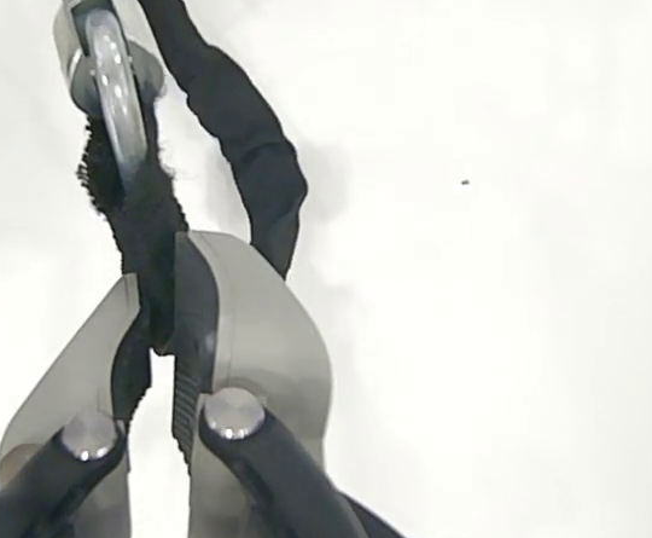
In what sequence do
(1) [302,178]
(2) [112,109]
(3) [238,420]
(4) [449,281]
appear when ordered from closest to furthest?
(3) [238,420]
(2) [112,109]
(1) [302,178]
(4) [449,281]

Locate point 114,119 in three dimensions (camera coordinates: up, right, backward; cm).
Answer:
(2.9, -4.1, -10.5)

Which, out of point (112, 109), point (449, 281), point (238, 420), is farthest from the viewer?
point (449, 281)

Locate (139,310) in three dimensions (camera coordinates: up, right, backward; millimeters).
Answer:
(-8, -37, -109)

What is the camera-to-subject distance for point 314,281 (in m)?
0.321

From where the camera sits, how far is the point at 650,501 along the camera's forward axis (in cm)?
34.9

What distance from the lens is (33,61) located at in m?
0.292

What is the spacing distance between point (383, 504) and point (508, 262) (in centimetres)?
14.9

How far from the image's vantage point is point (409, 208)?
0.322m

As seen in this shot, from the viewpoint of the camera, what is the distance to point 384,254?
0.323 metres

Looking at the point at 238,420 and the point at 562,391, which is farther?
the point at 562,391

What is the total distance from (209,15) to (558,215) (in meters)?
0.211

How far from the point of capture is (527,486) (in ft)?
1.123

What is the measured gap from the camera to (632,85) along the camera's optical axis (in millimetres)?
326

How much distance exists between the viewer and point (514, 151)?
32.4 cm

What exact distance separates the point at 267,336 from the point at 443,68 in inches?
10.07

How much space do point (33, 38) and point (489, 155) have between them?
254 millimetres

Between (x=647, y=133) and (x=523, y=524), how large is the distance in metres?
0.217

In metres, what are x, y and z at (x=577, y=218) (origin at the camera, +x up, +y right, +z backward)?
(0.026, 0.127, -0.331)

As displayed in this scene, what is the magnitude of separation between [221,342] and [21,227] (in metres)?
0.259

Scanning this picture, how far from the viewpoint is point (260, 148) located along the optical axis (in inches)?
11.62

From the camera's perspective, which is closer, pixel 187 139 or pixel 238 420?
pixel 238 420

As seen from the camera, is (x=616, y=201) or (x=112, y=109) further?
(x=616, y=201)
